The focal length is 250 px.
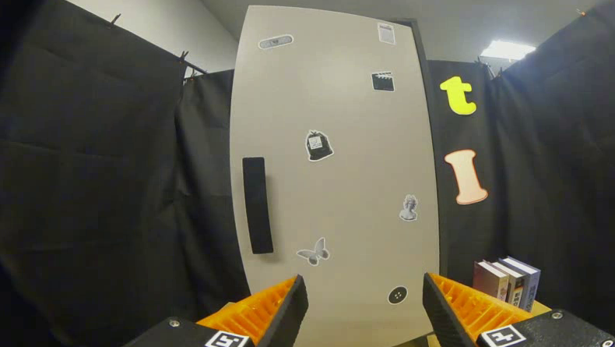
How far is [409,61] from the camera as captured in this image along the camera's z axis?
415 mm

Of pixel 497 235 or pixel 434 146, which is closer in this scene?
pixel 434 146

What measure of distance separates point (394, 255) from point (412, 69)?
38.8 centimetres

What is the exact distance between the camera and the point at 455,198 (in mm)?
932

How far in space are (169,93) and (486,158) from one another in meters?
1.589

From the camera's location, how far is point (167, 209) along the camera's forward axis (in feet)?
3.334

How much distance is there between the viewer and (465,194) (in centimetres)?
92.1

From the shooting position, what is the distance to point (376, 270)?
37.8cm

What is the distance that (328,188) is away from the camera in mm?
374

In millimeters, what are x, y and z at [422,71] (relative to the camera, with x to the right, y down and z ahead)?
(209, -227, 415)

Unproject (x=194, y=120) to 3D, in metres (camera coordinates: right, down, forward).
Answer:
(-0.583, -0.293, 1.175)

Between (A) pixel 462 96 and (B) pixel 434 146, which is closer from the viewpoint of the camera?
(B) pixel 434 146

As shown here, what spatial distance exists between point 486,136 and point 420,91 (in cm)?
80.0

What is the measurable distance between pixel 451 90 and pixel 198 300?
1644mm

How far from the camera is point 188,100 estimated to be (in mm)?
1205

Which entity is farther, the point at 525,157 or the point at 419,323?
the point at 525,157

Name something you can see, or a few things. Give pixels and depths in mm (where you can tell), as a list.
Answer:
- tall pale grey cabinet [336,185]: 377 mm
- black cloth wall [601,192]
- black vertical bar handle [257,204]

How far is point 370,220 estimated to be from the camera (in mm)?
383
